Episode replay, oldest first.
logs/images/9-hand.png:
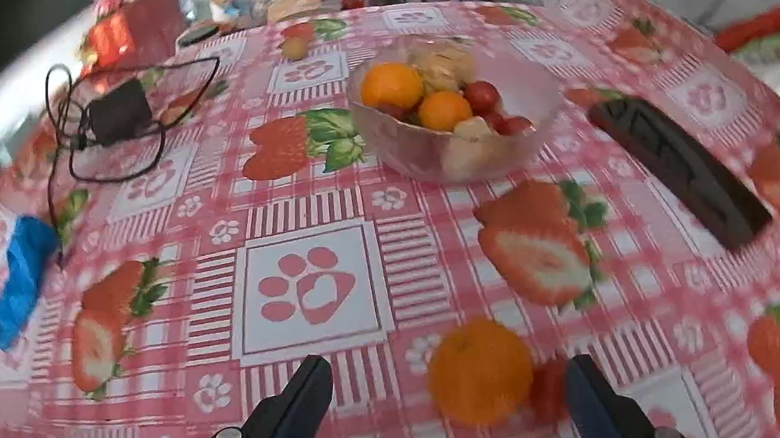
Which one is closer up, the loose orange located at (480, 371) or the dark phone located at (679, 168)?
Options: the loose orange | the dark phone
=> the loose orange
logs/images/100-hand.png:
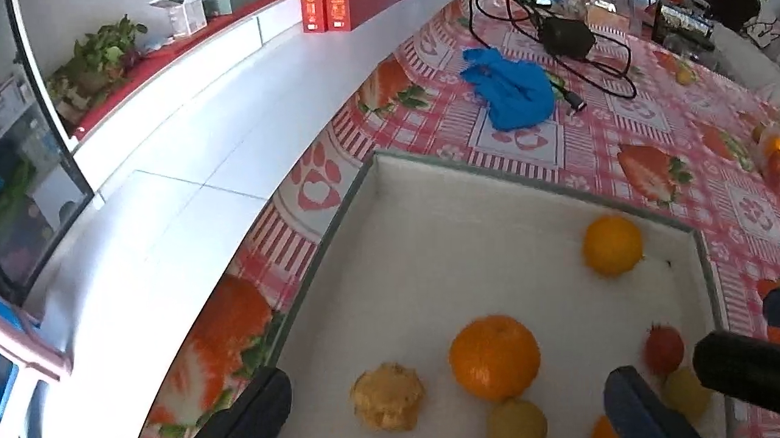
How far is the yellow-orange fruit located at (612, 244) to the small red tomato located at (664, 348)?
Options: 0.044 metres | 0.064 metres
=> 0.064 metres
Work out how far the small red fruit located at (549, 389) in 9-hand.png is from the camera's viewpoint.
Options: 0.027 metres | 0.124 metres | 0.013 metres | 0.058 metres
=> 0.124 metres
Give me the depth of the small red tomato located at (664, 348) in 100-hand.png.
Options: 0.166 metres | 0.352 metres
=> 0.166 metres
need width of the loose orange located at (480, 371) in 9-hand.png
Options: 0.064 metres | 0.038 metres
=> 0.038 metres
